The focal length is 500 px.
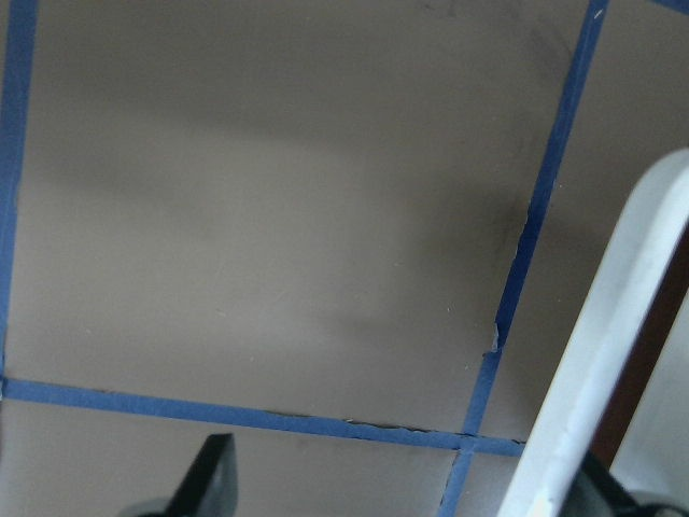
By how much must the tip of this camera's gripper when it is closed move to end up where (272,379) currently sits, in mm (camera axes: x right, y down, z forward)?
(-50, 2, 90)

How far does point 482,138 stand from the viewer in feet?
0.784

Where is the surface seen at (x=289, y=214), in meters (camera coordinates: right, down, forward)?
(-0.029, -0.019, 0.232)

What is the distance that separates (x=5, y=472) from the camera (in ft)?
0.785

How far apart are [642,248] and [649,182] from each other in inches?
0.59

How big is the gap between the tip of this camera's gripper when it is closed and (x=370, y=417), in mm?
108

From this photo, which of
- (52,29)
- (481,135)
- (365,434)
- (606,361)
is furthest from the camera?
(365,434)

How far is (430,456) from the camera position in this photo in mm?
276

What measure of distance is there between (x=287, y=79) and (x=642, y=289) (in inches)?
6.55

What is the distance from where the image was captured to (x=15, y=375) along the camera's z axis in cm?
22.9

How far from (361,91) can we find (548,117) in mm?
93

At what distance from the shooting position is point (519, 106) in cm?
23.8

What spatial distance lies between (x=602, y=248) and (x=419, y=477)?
0.160 metres

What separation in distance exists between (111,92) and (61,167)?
0.039 metres

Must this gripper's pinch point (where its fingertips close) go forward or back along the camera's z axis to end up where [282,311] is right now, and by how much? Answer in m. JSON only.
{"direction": "forward", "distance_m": 0.083}

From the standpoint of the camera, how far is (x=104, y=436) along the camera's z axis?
243 mm

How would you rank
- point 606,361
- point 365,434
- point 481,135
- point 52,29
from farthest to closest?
point 365,434 > point 481,135 > point 52,29 > point 606,361

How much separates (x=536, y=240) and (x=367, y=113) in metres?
0.109

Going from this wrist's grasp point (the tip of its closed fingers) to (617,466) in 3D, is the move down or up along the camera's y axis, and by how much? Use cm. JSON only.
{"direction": "down", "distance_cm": 4.0}

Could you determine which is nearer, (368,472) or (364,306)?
(364,306)

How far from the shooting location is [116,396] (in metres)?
0.239

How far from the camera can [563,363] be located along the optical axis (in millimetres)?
123

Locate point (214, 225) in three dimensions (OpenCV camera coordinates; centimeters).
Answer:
(-6.2, -1.4, 22.8)

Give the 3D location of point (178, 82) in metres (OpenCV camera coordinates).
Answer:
(-0.073, -0.074, 0.212)

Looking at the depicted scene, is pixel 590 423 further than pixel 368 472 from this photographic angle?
No

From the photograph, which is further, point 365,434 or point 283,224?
point 365,434

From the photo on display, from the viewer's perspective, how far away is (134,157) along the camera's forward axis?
0.216 metres
